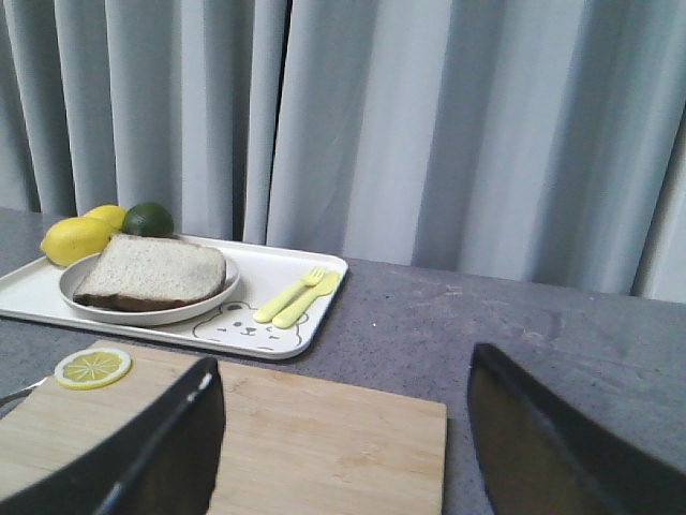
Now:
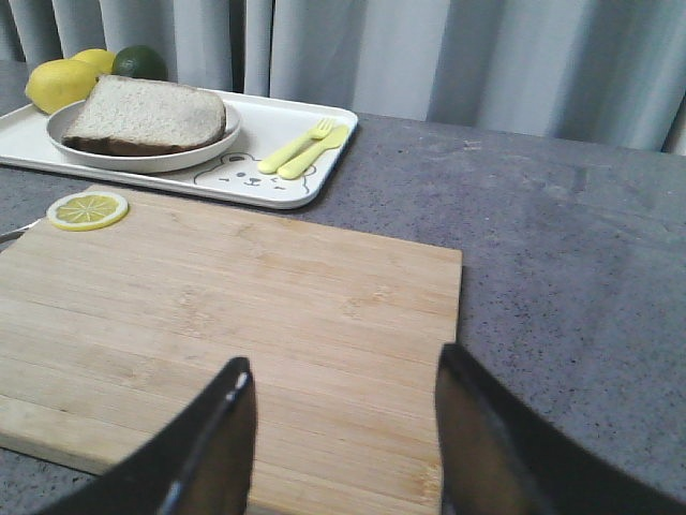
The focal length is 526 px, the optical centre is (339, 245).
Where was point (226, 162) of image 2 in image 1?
[224, 311]
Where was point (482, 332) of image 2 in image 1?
[468, 490]
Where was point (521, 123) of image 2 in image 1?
[499, 268]
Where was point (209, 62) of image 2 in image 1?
[212, 214]
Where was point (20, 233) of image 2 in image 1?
[28, 392]
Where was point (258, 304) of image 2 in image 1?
[251, 466]
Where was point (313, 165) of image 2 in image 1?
[306, 313]
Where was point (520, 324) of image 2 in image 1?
hidden
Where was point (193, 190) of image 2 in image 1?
[192, 343]
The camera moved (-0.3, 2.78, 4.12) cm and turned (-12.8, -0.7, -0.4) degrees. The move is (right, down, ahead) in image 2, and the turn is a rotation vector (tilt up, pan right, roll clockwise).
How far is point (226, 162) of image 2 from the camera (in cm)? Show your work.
Same point in image 1: (224, 311)
Lens distortion: small
With the camera's turn undone = (224, 311) rotated by (12.8, 0.7, 0.4) degrees = (231, 192)
Shift in y = 192 - 162 = 30 px
Pixels from centre = 192 - 245 = -53 px
Depth = (focal length * move down - pixels from centre * move ahead) / shift = (526 * 2.78 - (-53) * 4.12) / 30 = (1462.28 - (-218.36)) / 30 = 1680.64 / 30 = 56.0 cm
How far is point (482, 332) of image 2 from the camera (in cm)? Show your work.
Same point in image 1: (468, 490)
Lens distortion: small
With the camera's turn undone = (468, 490) rotated by (12.8, 0.7, 0.4) degrees = (464, 360)
Shift in y = 360 - 332 = 28 px
Pixels from centre = 360 - 245 = 115 px
Depth = (focal length * move down - pixels from centre * move ahead) / shift = (526 * 2.78 - 115 * 4.12) / 28 = (1462.28 - 473.8) / 28 = 988.48 / 28 = 35.3 cm
